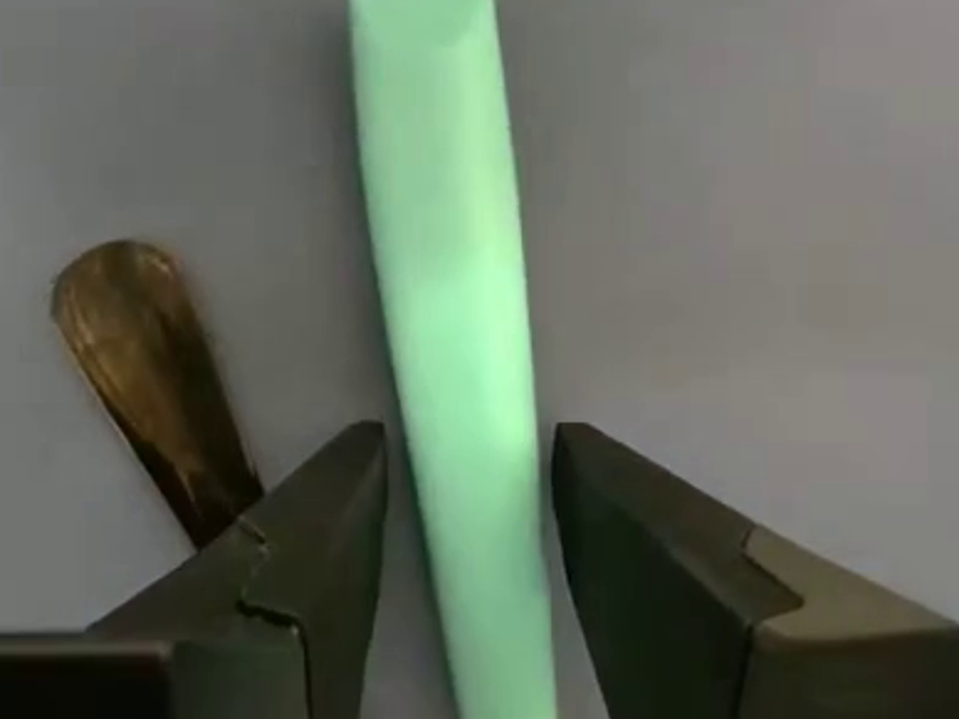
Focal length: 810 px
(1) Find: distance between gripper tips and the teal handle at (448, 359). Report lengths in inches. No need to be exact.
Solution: The teal handle at (448, 359) is 1 in away.
